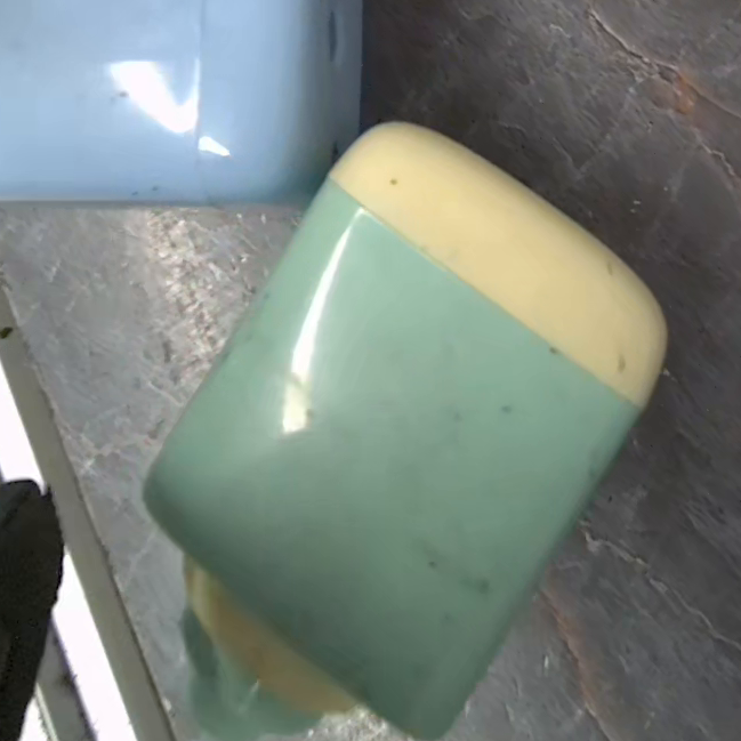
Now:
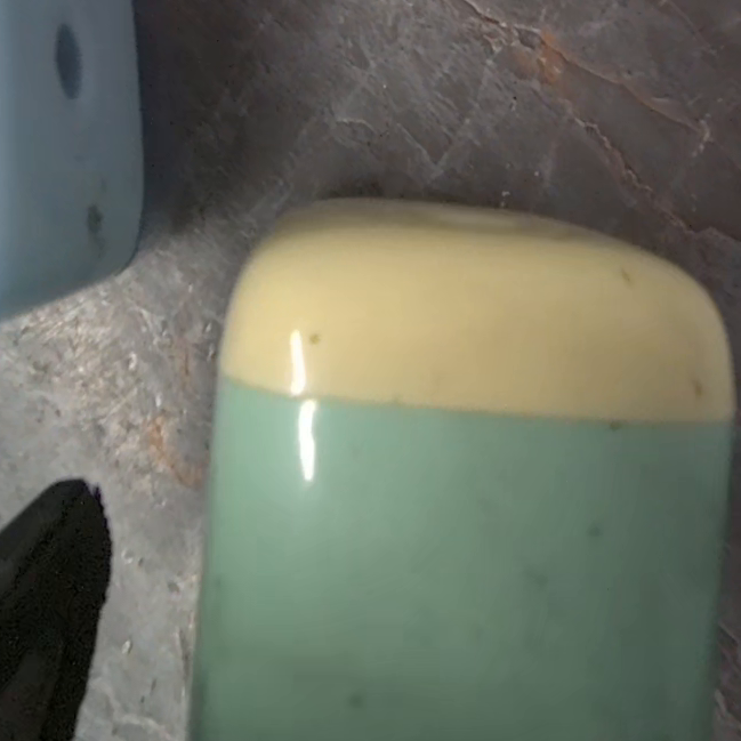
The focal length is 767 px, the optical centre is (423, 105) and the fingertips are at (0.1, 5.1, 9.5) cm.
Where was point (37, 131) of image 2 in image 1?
[316, 79]
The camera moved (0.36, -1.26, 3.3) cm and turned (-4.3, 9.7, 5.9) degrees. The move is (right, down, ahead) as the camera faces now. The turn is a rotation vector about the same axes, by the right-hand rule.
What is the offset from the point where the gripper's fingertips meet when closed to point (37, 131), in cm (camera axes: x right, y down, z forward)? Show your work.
Same point in image 1: (316, 79)
Lens distortion: small
Without the rotation = (316, 79) rotated by (4.3, -9.7, -5.9) degrees = (173, 37)
Parallax in x = 173 − 37 = 136 px
Pixels from centre = 173 − 423 = -250 px
Depth = (focal length × move right − pixels from centre × move ahead) ÷ parallax = (767 × 0.36 − (-250) × 3.3) ÷ 136 = (276.12 − (-825)) ÷ 136 = 1101.12 ÷ 136 = 8.1 cm
Right of the camera = (x − centre x) × depth ÷ focal length = (37 − 423) × 8.1 ÷ 767 = -4.1 cm
Down from the camera = (y − centre y) × depth ÷ focal length = (131 − 105) × 8.1 ÷ 767 = 0.3 cm
Offset = (right, down, depth) − fingertips = (-4.1, 0.3, 8.1) − (0.1, 5.1, 9.5) = (-4.2, -4.8, -1.4) cm
Would closing now pinch that exact spot? no
